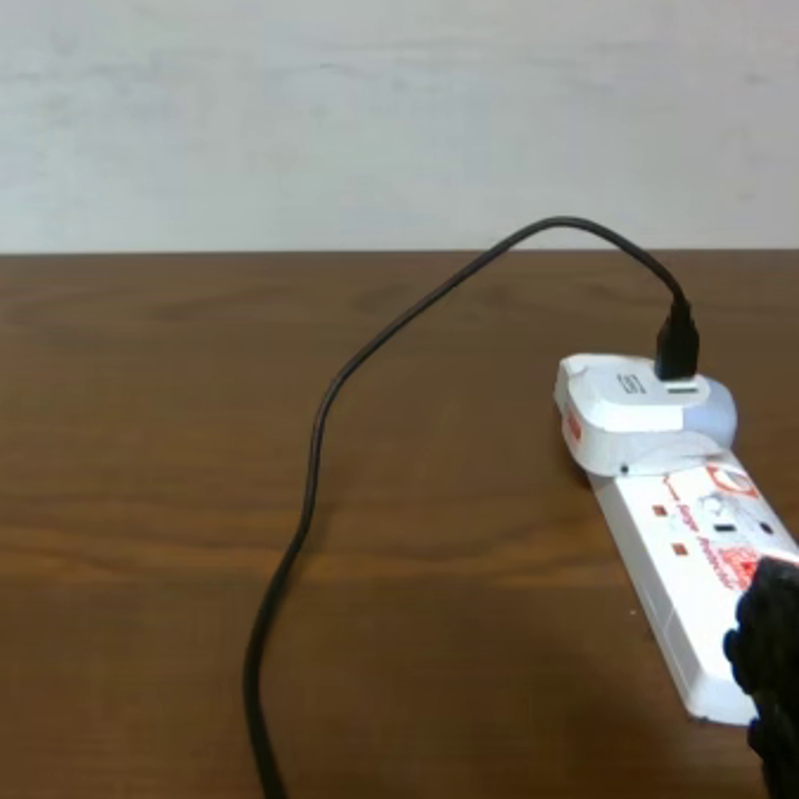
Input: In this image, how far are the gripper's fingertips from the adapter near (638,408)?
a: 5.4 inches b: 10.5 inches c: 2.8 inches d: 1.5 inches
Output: b
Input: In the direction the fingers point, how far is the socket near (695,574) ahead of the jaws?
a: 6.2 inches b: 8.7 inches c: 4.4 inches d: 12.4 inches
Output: a
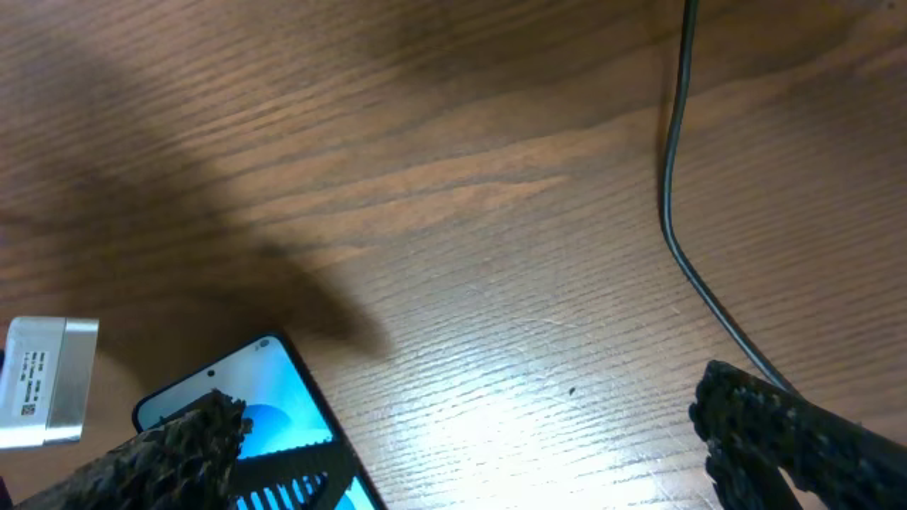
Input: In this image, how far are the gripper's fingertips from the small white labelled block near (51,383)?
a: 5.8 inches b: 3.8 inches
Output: a
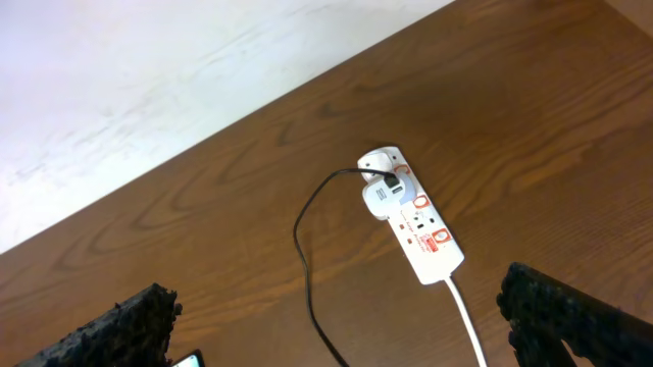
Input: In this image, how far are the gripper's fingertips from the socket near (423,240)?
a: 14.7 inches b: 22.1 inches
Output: a
